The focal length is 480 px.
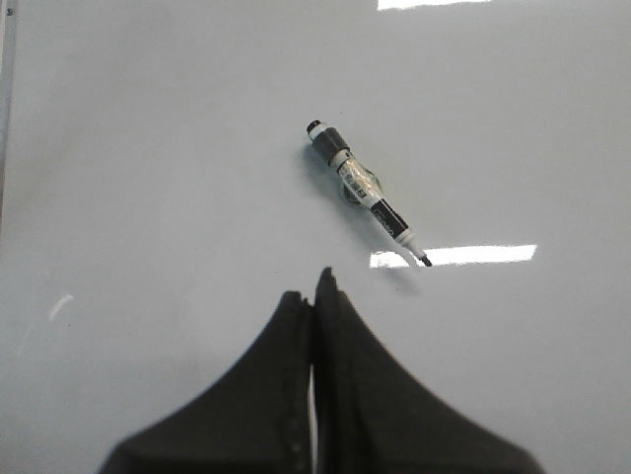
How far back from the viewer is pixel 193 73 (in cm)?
40.7

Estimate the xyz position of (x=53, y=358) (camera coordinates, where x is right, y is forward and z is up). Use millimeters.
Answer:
(-197, 366, -108)

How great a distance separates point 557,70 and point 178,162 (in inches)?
12.35

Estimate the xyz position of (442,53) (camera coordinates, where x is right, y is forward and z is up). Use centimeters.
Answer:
(10.3, 40.0, 13.2)

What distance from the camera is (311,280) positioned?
369 mm

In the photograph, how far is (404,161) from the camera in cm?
38.3

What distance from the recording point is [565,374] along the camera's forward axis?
0.347 metres

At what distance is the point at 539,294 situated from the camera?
35.8 cm

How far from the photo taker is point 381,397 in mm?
74

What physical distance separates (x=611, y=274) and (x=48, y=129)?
45.4 centimetres

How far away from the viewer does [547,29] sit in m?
0.399

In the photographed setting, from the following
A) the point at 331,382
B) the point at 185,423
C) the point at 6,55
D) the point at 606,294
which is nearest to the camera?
the point at 185,423

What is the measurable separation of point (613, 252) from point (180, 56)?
374 mm

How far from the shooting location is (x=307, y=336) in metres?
0.104

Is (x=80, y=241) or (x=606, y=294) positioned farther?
(x=80, y=241)

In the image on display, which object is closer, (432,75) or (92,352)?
(92,352)

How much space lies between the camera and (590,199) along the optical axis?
0.370 m

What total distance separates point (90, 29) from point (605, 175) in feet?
1.436

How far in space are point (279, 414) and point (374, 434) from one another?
0.045ft

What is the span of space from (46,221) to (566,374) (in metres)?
0.408

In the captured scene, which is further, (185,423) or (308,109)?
(308,109)

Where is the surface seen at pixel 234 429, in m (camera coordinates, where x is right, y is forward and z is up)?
(-0.011, 0.062, -0.027)

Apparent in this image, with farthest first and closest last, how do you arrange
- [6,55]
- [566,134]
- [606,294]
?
1. [6,55]
2. [566,134]
3. [606,294]
